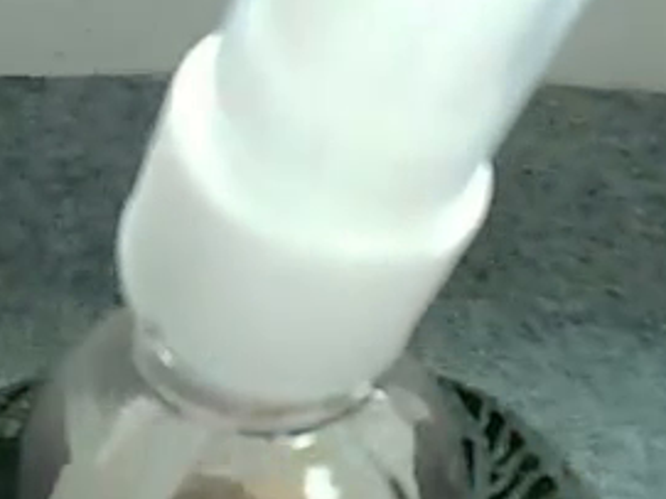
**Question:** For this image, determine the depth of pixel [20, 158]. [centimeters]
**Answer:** 25.8 cm.

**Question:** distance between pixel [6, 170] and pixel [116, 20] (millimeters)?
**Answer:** 53 mm.

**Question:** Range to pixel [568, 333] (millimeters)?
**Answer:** 253 mm.

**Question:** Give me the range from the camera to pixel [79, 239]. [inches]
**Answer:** 9.5 in.

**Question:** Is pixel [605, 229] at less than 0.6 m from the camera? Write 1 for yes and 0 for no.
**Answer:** 1

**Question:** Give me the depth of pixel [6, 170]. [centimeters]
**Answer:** 25.3 cm.

